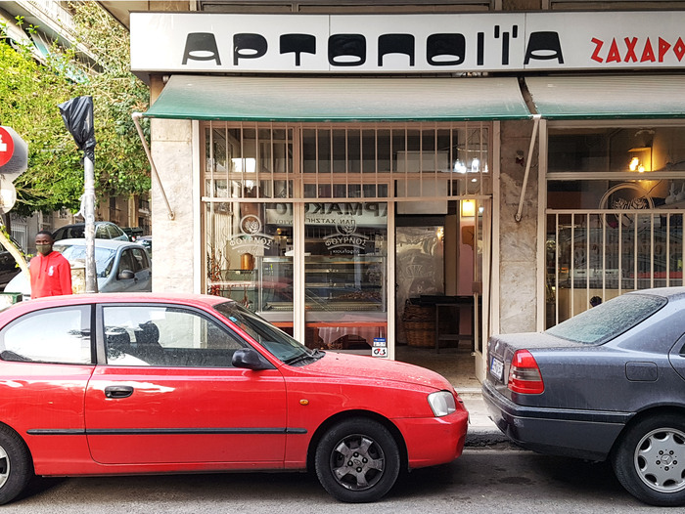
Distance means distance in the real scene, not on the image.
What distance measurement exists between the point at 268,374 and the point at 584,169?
5444 millimetres

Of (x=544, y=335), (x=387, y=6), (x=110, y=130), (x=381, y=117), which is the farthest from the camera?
(x=110, y=130)

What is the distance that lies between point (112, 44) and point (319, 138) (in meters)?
8.80

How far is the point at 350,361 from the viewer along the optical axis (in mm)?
5113

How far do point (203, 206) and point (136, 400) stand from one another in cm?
422

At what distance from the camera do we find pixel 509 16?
25.3ft

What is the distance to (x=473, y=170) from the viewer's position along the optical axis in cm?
817

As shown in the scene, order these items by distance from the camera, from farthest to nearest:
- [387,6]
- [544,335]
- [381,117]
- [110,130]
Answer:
[110,130] → [387,6] → [381,117] → [544,335]

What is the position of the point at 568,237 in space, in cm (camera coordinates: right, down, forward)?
(287, -24, 814)

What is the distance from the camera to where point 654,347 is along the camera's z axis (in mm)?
4488

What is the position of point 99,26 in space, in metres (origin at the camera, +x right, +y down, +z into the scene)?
(-5.75, -5.45, 15.16)

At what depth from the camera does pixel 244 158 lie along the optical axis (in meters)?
8.30

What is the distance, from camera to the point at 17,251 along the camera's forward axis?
8727mm

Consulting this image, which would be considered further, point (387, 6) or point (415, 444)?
point (387, 6)

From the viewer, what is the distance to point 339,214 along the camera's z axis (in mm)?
8359

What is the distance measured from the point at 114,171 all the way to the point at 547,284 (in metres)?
14.0

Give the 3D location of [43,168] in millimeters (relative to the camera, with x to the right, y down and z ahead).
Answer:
(-7132, -2113, 15289)

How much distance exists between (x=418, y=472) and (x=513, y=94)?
4364 millimetres

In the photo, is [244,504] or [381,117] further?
[381,117]

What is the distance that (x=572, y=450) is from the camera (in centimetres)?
448

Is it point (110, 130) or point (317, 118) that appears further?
point (110, 130)

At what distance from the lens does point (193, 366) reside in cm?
452

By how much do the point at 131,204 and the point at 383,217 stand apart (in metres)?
35.7
